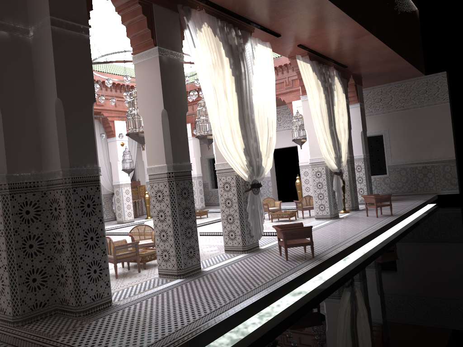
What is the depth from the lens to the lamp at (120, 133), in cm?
633.2
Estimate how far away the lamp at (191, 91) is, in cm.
573.0
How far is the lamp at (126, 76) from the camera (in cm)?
437.7
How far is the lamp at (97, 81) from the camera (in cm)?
456.7
